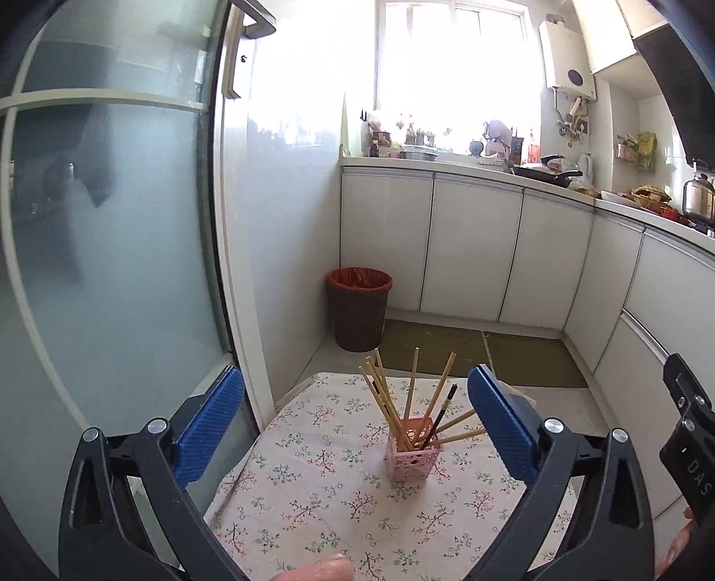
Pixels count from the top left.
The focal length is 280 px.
Between point <174, 280> and point <226, 261>, the lens is nearest to point <174, 280>.
Between point <439, 200> and point <141, 376>, the lens is nearest to point <141, 376>.
Between point <401, 477> and point <173, 131>, the lens is nearest to point <173, 131>.
Point <584, 383> sits 88.6 cm from the camera.
The real-world distance between point <174, 280> and point <584, 383> is approximately 145.3 cm.
The segment joining point <226, 261> and point <439, 200> has a length of 96.5 cm.
The segment joining point <401, 477> and point <173, 131> has a length of 58.7 cm.
